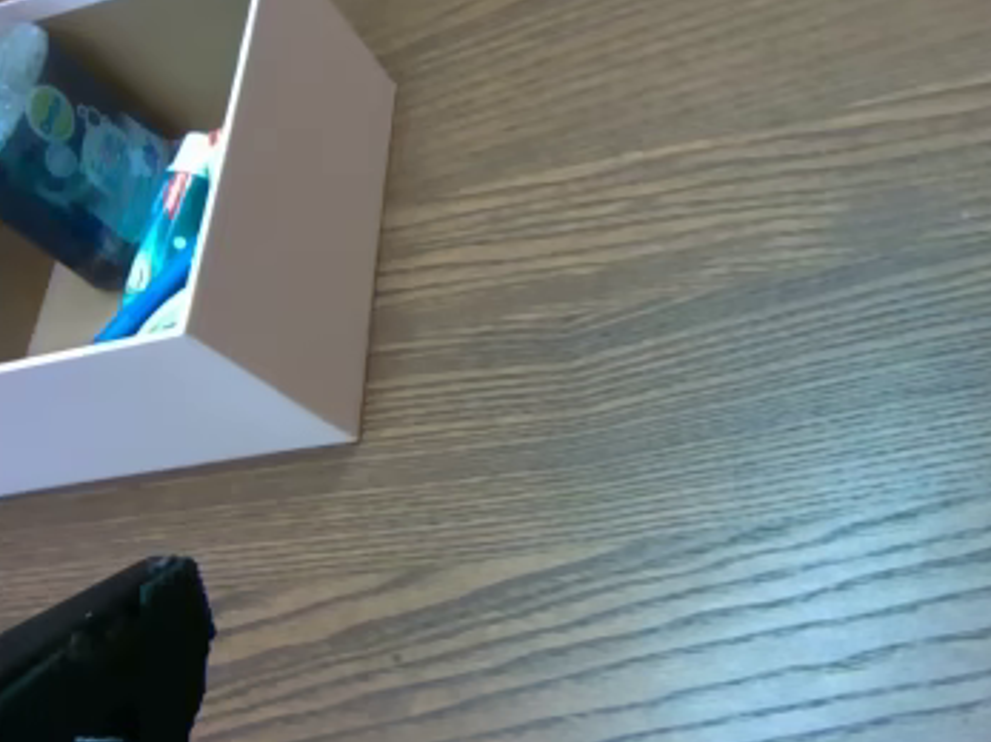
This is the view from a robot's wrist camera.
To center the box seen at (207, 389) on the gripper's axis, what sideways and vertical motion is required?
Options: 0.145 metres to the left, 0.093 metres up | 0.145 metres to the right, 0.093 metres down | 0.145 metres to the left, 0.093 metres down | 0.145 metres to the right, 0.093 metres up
0.145 metres to the left, 0.093 metres down
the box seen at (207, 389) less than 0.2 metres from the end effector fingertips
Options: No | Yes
No
